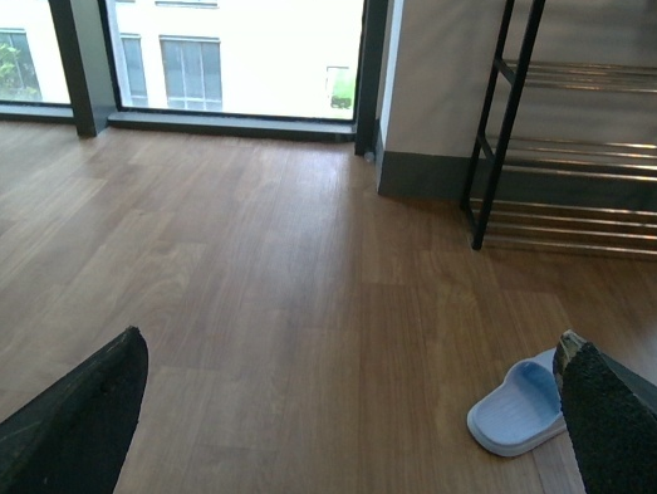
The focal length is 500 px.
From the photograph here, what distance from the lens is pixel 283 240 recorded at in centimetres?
107.8

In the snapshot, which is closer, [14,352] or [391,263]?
[14,352]

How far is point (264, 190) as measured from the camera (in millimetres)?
1280

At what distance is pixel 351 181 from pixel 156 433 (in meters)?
0.85

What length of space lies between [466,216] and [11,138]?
1.40m

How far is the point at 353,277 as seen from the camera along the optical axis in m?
0.98

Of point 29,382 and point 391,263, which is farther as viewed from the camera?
point 391,263

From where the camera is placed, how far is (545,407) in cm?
69.1

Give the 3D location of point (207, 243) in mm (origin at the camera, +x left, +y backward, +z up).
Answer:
(257, -1057, 8)

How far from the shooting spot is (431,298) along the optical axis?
36.66 inches

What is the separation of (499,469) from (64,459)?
681 millimetres

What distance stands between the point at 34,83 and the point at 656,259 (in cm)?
196.4

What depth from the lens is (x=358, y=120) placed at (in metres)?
1.48

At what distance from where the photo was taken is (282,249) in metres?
1.05

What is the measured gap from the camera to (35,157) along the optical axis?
140.9 cm

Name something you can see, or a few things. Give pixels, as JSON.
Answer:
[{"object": "white wall", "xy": [454, 43]}, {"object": "grey skirting board", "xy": [421, 172]}]

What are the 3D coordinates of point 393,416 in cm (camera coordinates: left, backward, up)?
(-9.0, -70.7, -23.6)

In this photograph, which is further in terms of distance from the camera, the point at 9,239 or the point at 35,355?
the point at 9,239
